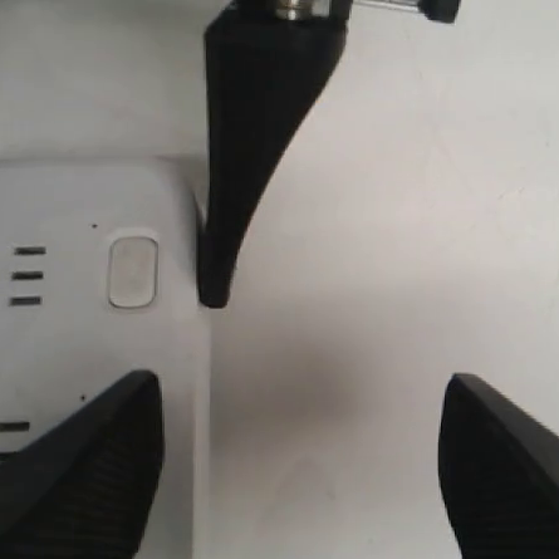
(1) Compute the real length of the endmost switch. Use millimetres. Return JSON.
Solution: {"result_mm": 18}
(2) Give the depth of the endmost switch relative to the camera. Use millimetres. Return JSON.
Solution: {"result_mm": 156}
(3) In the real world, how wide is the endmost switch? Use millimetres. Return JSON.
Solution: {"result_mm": 12}
